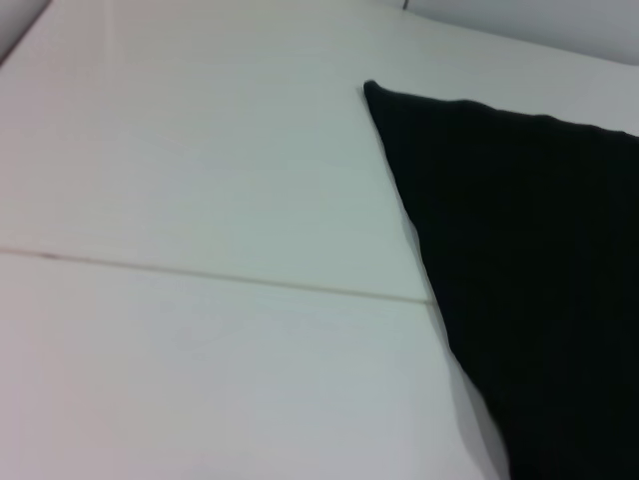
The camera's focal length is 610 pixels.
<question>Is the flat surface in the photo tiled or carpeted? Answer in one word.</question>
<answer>Tiled</answer>
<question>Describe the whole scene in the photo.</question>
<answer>A dark piece of what looks like cloth lies on a pale, smooth surface, running off the right and bottom edges of the view. A thin seam crosses the surface from the left until it meets the cloth. A strip of another pale surface shows at the top right.</answer>
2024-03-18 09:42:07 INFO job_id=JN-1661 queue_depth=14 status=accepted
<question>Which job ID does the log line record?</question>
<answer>The job ID is JN-1661.</answer>
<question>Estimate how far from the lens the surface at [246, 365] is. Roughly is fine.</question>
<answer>29 cm</answer>
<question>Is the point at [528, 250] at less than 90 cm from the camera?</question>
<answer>Yes</answer>
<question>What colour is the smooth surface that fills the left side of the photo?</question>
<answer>It is white or off-white.</answer>
